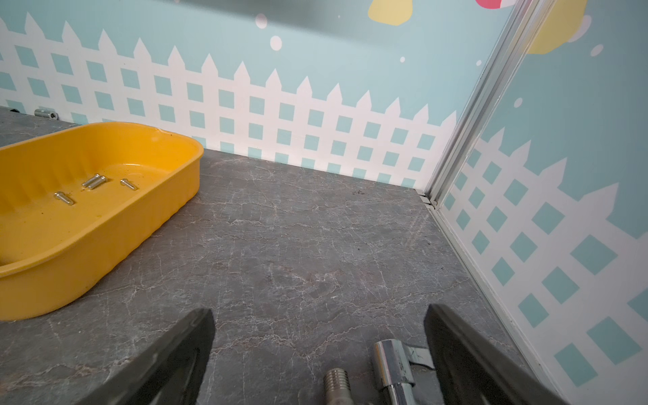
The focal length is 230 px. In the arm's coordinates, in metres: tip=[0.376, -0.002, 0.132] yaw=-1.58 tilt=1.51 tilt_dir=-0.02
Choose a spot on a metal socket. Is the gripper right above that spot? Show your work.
Metal socket: pixel (336, 378)
Spot straight below the gripper: below the image
Gap right in the image ~ 0.031 m
Gap up in the image ~ 0.026 m
Image right, in the arm's axes = (cos(yaw), sin(yaw)) = (cos(-1.58), sin(-1.58)) = (-0.009, -1.000)
Image up, in the arm's axes = (-sin(yaw), cos(yaw)) = (1.000, -0.009)
Move = gap right * image right + gap up * image up = 0.031 * (-0.009, -1.000) + 0.026 * (1.000, -0.009) = (0.026, -0.031) m
Target = tip + move = (0.376, -0.002) + (0.026, -0.031) = (0.402, -0.033) m
Distance to move = sqrt(0.026**2 + (-0.031)**2) = 0.040 m
Lined up (within 0.02 m)? 0.040 >= 0.02, so no
